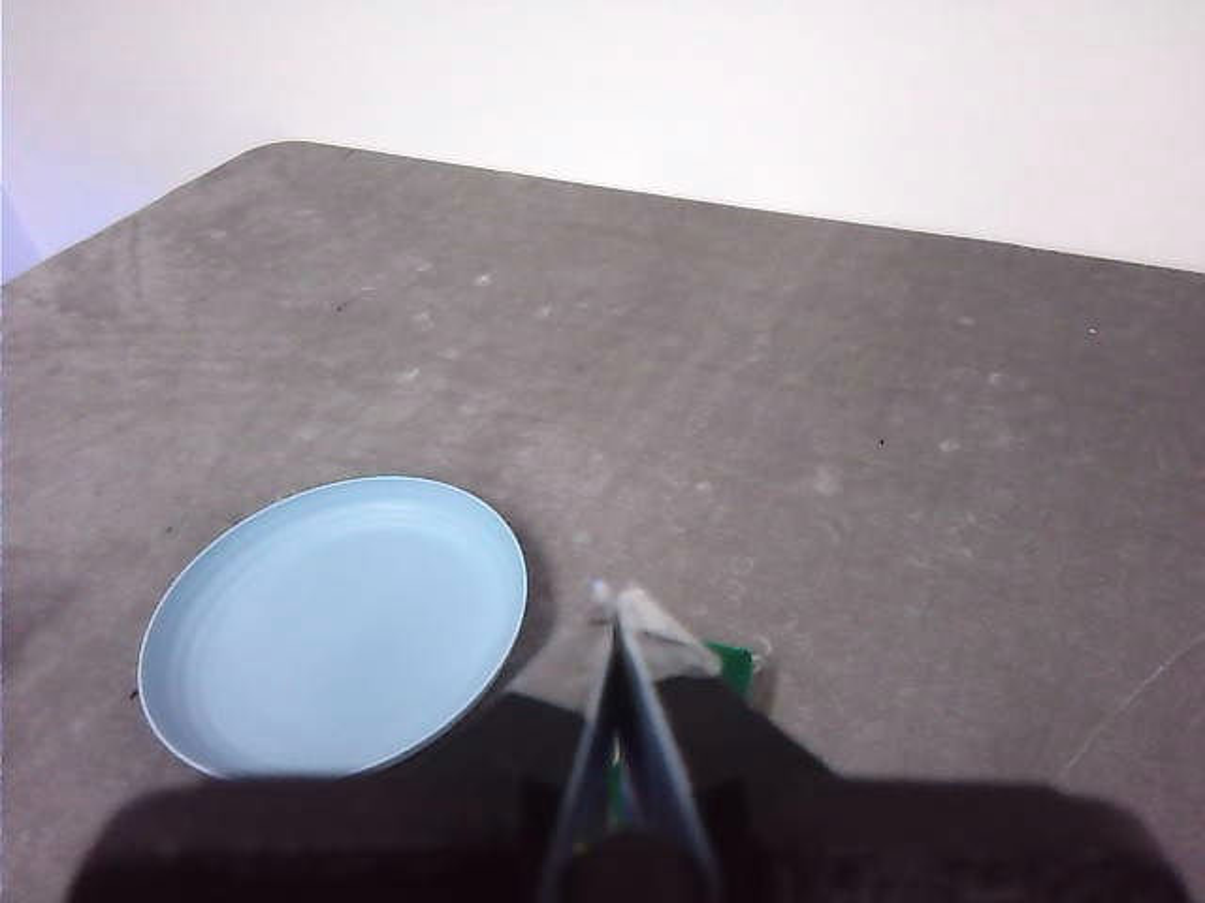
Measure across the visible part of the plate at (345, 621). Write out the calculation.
Actual size ≈ 20.3 cm
Opposite edges: (137, 679), (526, 582)
Size in the image = √((526 − 137)² + (679 − 582)²) = 401 px
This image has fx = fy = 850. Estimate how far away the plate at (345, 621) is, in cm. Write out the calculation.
Depth = focal length × actual size / size in the image = 850 × 20.3 / 401 = 43.0 cm
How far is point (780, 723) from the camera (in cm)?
41.4
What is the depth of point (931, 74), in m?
0.675
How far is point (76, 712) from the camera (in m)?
0.446
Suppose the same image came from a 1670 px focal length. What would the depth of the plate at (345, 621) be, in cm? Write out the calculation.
Depth = focal length × actual size / size in the image = 1670 × 20.3 / 401 = 84.5 cm
